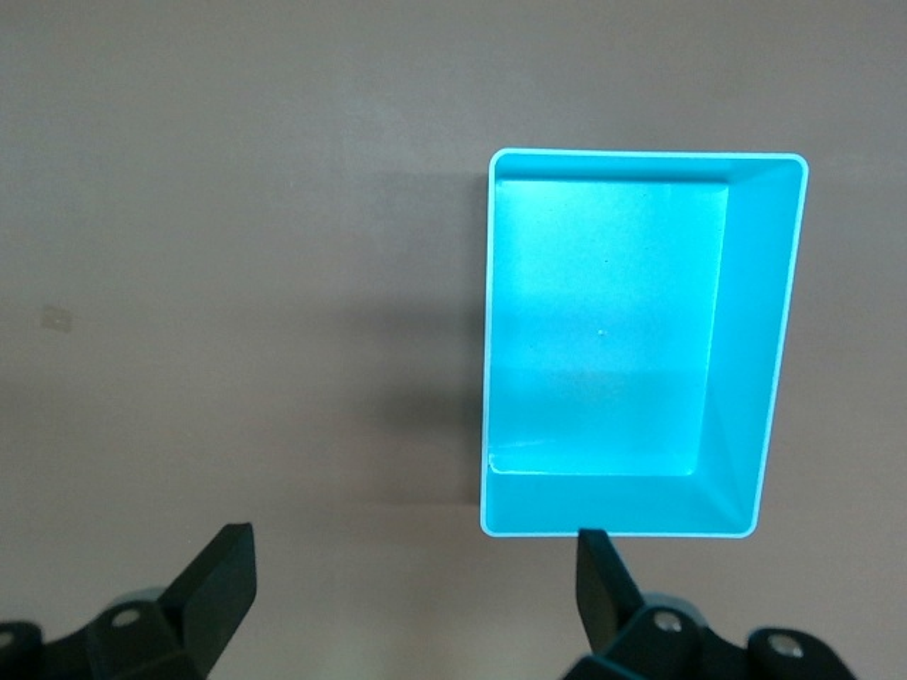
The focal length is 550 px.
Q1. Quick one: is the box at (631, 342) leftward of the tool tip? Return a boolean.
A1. False

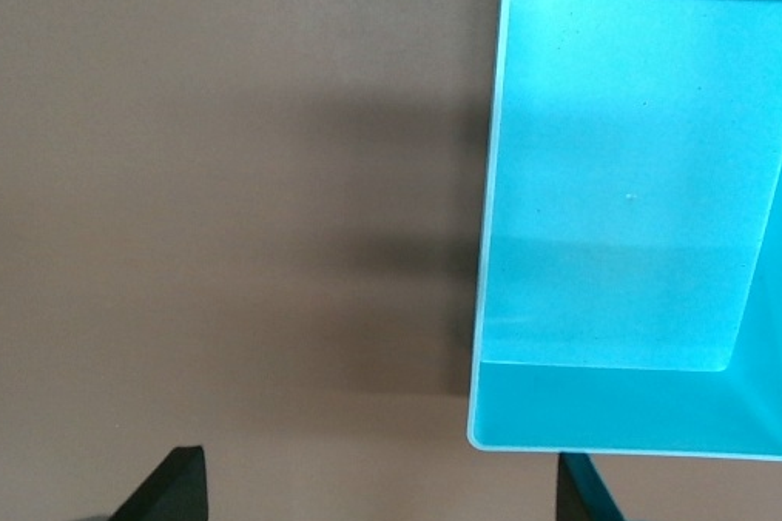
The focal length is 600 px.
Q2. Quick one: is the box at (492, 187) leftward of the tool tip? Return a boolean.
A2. False

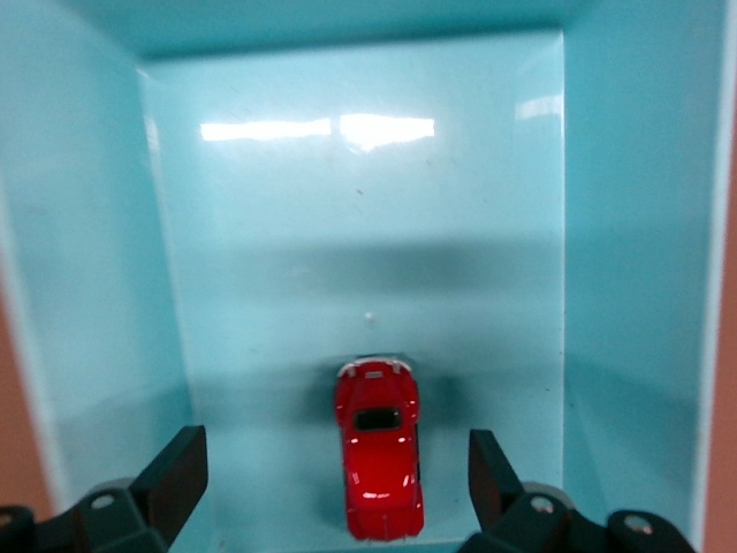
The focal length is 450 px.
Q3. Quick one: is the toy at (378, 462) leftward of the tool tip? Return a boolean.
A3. False

